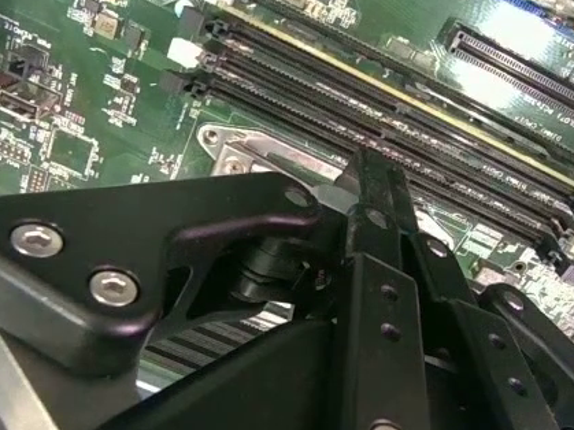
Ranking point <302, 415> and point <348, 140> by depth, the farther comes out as point <348, 140>.
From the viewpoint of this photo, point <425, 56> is 6.8in away.
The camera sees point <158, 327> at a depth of 3.7in.
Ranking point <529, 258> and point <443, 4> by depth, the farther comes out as point <529, 258>.
